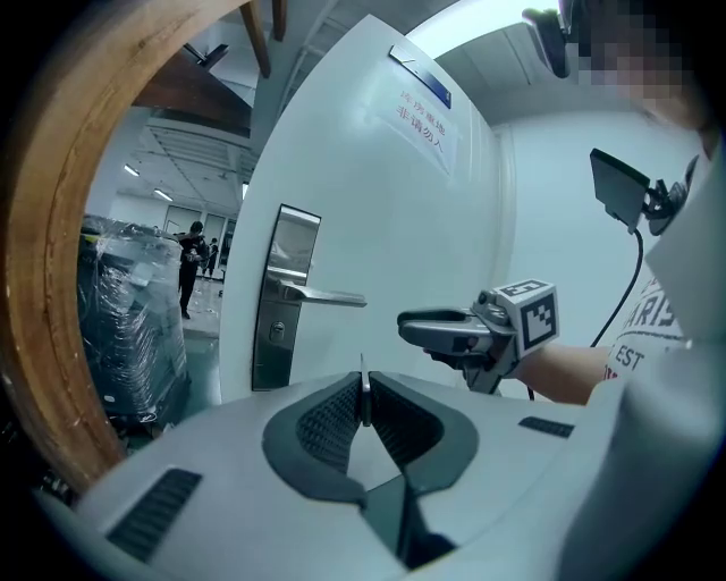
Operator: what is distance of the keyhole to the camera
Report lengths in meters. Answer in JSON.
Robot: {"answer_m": 0.271}
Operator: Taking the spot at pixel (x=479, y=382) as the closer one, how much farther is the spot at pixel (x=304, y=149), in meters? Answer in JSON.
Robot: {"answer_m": 0.050}
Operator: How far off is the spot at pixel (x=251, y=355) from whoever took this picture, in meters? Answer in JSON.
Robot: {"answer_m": 0.256}
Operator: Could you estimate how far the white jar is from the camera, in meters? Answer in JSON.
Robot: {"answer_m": null}
